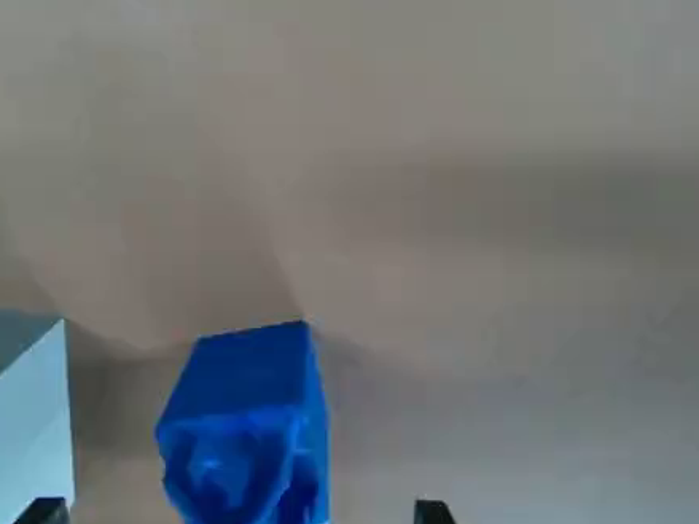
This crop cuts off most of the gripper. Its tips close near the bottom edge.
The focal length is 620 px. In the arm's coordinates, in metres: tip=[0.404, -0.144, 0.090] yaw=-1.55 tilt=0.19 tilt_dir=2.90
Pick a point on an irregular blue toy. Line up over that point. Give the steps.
Irregular blue toy: pixel (244, 422)
Going straight down, the gripper lands at: (252, 467)
Offset right in the picture ~ -0.003 m
Offset up in the picture ~ 0.009 m
Picture right, in the arm's axes = (cos(yaw), sin(yaw)) = (cos(-1.55), sin(-1.55)) = (0.021, -1.000)
Picture up, in the arm's axes = (-sin(yaw), cos(yaw)) = (1.000, 0.021)
Move = offset right * picture right + offset up * picture up = -0.003 * (0.021, -1.000) + 0.009 * (1.000, 0.021) = (0.009, 0.003) m
Goal = tip + move = (0.404, -0.144) + (0.009, 0.003) = (0.413, -0.141) m
Distance to move = sqrt(0.009**2 + 0.003**2) = 0.009 m
Already lined up (within 0.02 m)? 0.009 < 0.02, so yes
